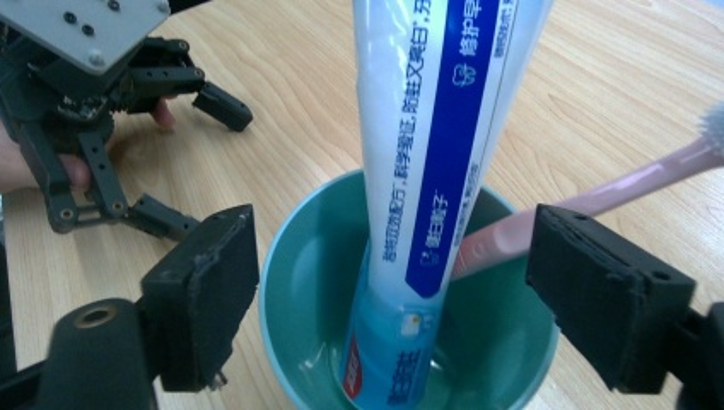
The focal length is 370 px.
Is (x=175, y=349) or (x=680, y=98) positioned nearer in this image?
(x=175, y=349)

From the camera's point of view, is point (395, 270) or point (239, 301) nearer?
point (239, 301)

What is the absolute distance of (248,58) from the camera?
34.0 cm

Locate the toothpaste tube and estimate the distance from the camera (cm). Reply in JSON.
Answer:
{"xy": [432, 169], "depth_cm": 9.6}

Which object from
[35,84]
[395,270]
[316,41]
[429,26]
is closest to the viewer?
[429,26]

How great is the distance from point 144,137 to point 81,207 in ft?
0.384

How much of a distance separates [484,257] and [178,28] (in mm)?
396

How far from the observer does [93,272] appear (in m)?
0.230

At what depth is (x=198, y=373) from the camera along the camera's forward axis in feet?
0.223

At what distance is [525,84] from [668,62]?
122 millimetres

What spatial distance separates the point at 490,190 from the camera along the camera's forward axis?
5.17 inches

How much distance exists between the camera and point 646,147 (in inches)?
10.07

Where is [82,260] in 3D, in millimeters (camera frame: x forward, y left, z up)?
(235, 178, -36)

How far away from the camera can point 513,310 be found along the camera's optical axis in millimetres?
126

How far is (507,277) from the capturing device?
12.9 centimetres

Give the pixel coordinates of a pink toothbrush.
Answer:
(598, 193)

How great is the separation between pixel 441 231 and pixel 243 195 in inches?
7.28

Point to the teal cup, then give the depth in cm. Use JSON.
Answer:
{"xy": [294, 282], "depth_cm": 13.5}

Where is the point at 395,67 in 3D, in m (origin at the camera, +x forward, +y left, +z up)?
(0.091, -0.008, 0.034)

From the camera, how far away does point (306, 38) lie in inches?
13.87
